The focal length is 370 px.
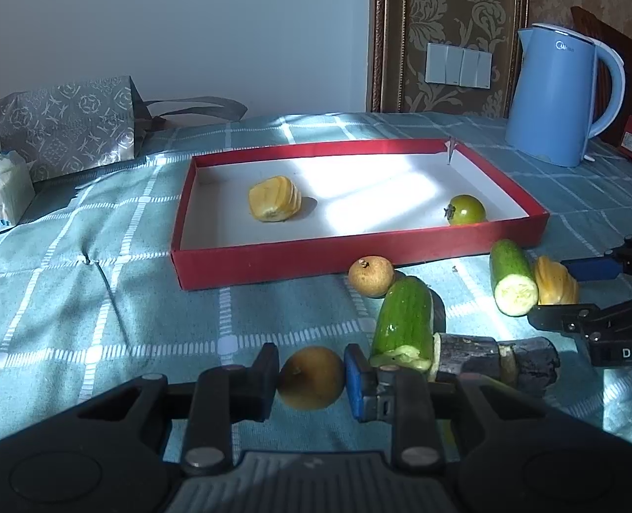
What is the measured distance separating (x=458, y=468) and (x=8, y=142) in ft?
1.863

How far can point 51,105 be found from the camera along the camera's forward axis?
1.198 feet

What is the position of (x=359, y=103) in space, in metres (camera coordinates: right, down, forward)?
(0.091, -0.322, 0.725)

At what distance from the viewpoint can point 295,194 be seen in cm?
31.5

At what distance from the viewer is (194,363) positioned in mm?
198

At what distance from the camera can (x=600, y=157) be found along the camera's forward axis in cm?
57.2

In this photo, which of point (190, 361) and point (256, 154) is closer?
point (190, 361)

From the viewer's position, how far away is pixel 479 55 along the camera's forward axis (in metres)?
0.671

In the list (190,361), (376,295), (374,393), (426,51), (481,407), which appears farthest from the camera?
(426,51)

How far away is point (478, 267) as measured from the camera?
276 mm

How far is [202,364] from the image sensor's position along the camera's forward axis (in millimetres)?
199

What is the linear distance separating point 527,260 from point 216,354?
22.2 centimetres

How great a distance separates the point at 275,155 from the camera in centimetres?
39.4

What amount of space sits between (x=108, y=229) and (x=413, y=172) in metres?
0.334

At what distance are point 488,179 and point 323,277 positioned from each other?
232 millimetres

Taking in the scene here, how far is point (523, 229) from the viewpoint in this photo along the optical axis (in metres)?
0.284

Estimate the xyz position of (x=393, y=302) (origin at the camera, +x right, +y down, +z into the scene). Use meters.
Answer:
(0.044, 0.026, 0.206)

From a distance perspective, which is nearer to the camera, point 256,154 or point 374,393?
point 374,393

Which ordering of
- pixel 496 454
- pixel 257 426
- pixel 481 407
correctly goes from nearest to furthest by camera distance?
pixel 496 454 → pixel 481 407 → pixel 257 426

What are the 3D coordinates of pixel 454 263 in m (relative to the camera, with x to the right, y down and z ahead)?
(0.110, 0.006, 0.278)

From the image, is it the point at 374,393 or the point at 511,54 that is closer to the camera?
the point at 374,393

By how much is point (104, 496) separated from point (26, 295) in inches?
11.06

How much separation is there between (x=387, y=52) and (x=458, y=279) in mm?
558
